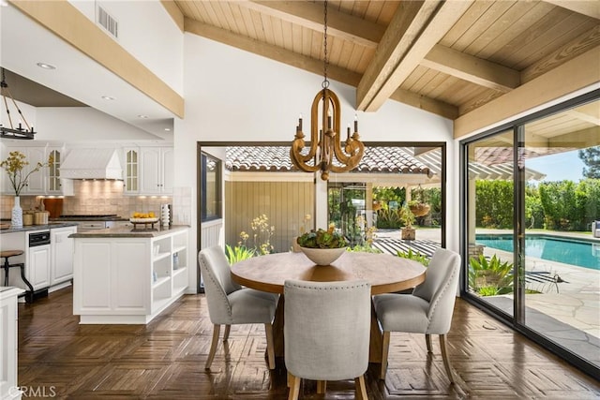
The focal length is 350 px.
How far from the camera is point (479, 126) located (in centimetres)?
400

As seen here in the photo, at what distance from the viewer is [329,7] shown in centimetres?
322

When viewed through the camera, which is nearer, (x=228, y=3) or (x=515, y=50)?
(x=515, y=50)

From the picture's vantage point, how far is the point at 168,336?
10.8 feet

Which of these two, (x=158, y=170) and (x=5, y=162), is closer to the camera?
(x=5, y=162)

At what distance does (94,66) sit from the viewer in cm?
286

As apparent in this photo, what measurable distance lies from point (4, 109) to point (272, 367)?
605cm

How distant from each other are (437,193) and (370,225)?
100 cm

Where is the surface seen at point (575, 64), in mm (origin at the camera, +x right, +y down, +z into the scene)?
(2015, -996, 2584)

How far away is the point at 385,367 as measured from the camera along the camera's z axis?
8.25 ft

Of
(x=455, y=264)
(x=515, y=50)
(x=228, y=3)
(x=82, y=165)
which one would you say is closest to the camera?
(x=455, y=264)

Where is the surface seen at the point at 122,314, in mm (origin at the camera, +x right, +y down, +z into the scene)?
(-1812, 1166, 3598)

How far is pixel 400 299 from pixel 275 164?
2851 mm

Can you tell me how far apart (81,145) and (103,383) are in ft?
15.4

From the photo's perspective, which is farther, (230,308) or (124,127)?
(124,127)

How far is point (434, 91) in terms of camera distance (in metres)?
4.39

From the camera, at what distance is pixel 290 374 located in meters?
2.16

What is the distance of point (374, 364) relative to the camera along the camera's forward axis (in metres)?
2.74

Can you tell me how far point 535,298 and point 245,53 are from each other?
4.34 m

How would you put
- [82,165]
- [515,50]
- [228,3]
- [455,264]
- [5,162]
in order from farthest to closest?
1. [82,165]
2. [5,162]
3. [228,3]
4. [515,50]
5. [455,264]

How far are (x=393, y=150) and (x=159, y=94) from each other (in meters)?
3.02

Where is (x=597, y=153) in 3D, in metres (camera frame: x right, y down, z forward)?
(2.17, -0.34, 2.57)

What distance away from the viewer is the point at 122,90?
3486mm
